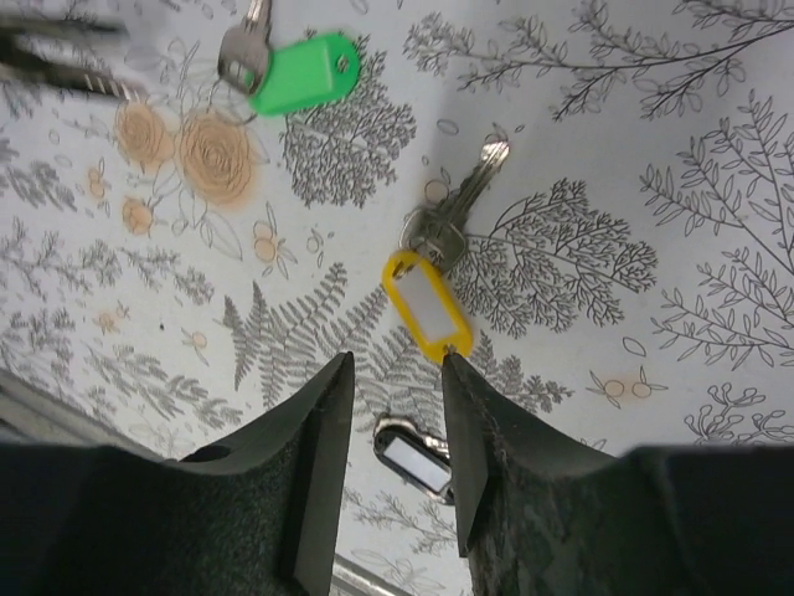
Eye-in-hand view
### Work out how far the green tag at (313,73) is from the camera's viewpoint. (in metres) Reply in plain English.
The distance from the camera to the green tag at (313,73) is 0.173 metres.

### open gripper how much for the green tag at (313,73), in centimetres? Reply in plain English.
The green tag at (313,73) has a width of 2.2 centimetres.

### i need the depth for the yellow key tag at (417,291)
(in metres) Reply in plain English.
The depth of the yellow key tag at (417,291) is 0.188 metres.

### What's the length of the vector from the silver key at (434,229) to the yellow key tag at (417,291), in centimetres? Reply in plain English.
The silver key at (434,229) and the yellow key tag at (417,291) are 2.6 centimetres apart.

